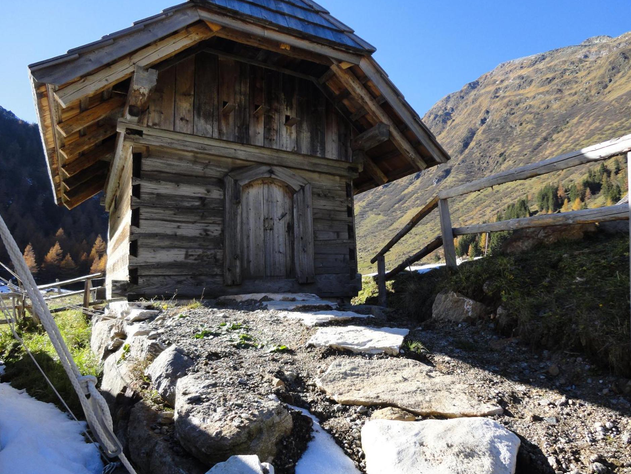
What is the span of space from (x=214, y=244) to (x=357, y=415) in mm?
4842

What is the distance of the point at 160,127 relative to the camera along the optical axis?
20.6 feet

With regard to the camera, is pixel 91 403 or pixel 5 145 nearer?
pixel 91 403

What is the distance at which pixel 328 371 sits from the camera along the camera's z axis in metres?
2.93

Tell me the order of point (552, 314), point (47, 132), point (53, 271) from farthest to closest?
point (53, 271) > point (47, 132) > point (552, 314)

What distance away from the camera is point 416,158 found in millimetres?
7693

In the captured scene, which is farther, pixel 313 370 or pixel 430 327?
pixel 430 327

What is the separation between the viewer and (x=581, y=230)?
16.2ft

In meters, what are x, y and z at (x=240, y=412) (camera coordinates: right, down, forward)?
(-0.41, 0.96, 2.13)

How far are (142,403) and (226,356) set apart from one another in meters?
0.72

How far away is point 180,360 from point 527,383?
2698 mm

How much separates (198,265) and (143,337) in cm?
303

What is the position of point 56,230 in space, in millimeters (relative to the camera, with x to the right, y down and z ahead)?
(-44016, -1156, 66451)

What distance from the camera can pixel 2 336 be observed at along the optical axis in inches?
334

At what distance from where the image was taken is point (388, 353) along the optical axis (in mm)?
3381

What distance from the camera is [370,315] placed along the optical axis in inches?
205

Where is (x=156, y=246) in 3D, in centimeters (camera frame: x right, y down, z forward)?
(-255, 15, 626)

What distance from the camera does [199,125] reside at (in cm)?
668

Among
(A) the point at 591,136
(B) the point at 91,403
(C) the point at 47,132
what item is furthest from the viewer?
(A) the point at 591,136

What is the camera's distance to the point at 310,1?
7103 mm

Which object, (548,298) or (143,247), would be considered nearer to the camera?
(548,298)

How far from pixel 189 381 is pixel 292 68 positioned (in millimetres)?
6773

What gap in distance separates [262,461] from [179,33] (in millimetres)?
5792
